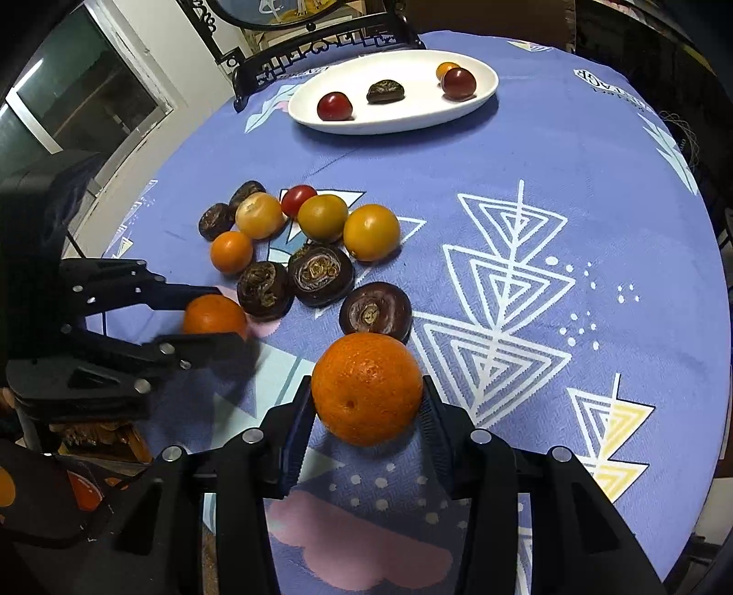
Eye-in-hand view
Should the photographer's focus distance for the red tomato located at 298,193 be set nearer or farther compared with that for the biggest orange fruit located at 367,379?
farther
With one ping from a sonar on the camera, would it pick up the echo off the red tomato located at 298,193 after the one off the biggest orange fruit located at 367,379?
yes
